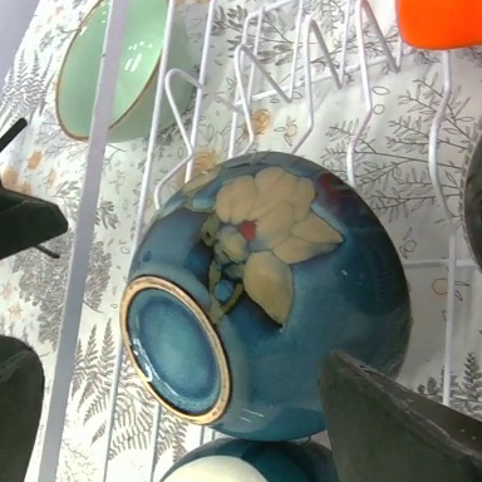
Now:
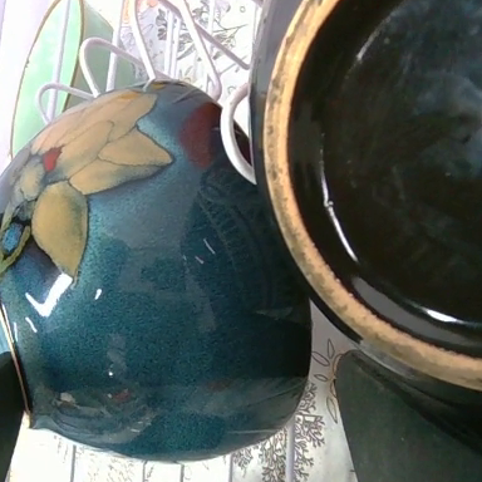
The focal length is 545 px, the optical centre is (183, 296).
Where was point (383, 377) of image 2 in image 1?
on the gripper
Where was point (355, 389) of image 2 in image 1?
on the gripper
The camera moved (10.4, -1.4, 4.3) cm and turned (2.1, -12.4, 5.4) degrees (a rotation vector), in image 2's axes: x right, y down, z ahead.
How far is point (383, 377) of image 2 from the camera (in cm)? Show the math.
Match in image 1: it moves with the camera, so can't triangulate
Depth by eye ≈ 11.8 cm
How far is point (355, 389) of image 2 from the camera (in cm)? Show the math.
Match in image 1: it moves with the camera, so can't triangulate
Depth by eye ≈ 13.2 cm
